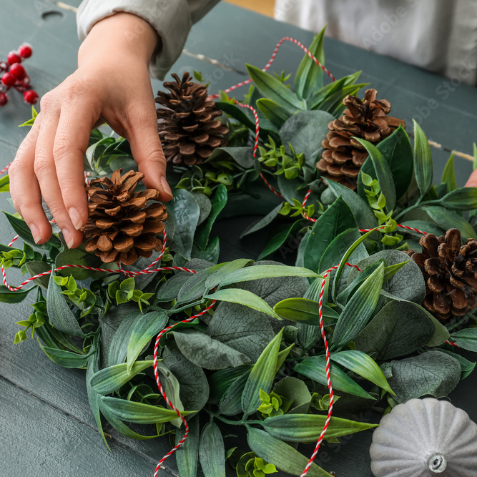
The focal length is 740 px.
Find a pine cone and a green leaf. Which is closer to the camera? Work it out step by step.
Pine cone: pixel (355, 126), depth ≈ 51.9 cm
Green leaf: pixel (310, 426), depth ≈ 42.2 cm
Compare the depths: 42.2 < 51.9
Closer: green leaf
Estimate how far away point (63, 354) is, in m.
0.472
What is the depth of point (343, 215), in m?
0.492
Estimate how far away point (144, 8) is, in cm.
54.0
